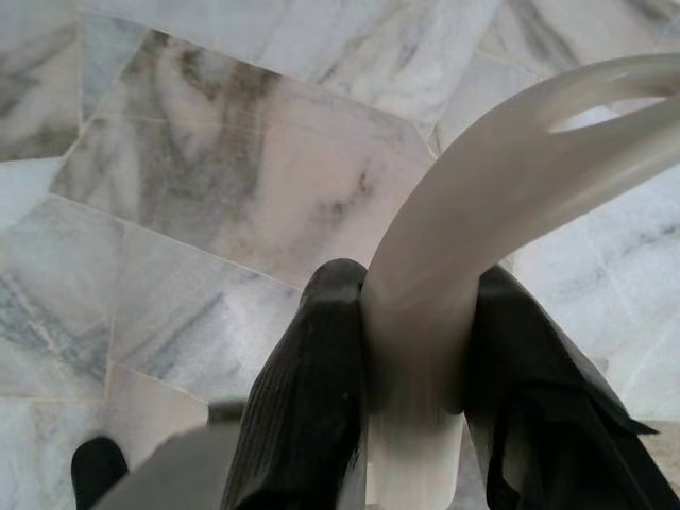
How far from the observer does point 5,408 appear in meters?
0.623

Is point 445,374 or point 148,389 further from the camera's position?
point 148,389

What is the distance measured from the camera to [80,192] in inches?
26.14

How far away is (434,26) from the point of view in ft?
2.388

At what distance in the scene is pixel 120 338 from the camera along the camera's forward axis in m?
0.637

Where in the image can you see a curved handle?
[500,202]

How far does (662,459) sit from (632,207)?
39.2 cm

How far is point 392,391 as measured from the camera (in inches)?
2.86

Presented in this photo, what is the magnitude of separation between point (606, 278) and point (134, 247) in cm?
74.6

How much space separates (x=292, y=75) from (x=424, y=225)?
705mm

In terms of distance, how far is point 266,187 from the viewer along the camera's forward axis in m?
0.674

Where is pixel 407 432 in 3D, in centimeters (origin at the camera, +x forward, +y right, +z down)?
(7.8, 1.2, 3.3)

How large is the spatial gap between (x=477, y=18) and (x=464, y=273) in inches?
32.13

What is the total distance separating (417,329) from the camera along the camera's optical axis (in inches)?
2.60

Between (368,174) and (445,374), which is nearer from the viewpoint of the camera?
(445,374)

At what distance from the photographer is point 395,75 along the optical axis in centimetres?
70.9

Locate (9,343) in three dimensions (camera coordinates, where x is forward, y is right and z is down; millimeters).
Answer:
(634, -495, 139)
